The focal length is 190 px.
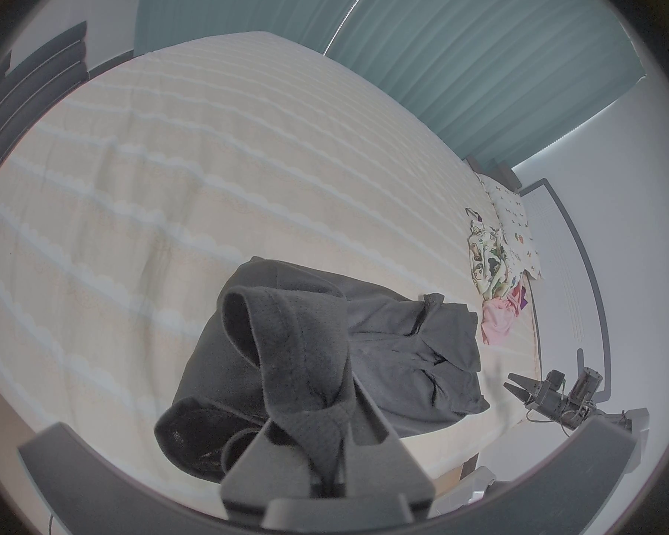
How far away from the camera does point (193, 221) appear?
0.540 ft

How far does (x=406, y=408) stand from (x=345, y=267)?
0.625 ft

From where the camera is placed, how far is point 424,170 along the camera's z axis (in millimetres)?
529

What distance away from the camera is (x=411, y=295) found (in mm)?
291

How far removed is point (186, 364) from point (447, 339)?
0.345m

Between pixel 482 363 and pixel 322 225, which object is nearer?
pixel 322 225

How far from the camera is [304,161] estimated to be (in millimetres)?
274

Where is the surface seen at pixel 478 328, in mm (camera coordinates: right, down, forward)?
(346, 144, 387)

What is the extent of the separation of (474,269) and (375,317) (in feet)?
1.437

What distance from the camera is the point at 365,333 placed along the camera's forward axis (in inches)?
6.54

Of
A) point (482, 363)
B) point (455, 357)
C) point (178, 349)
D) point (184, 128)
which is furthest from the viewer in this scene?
point (482, 363)

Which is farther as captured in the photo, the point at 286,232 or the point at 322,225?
the point at 322,225

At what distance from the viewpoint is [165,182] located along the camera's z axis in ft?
0.518

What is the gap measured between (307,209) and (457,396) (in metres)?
0.380

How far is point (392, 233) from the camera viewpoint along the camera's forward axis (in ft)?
1.044

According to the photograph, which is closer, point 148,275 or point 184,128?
point 148,275

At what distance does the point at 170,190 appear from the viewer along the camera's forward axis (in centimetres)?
15.9

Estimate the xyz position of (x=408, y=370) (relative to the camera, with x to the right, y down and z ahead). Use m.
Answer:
(0.078, 0.107, 0.179)

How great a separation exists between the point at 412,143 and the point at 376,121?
16.6 centimetres

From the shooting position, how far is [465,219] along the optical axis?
570 millimetres

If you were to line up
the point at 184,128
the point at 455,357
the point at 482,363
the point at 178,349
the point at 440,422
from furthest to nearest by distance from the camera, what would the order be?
1. the point at 482,363
2. the point at 455,357
3. the point at 440,422
4. the point at 184,128
5. the point at 178,349

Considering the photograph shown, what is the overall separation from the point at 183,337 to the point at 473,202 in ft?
3.341

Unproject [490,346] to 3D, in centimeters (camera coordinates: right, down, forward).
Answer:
(41.0, 20.3, 39.9)
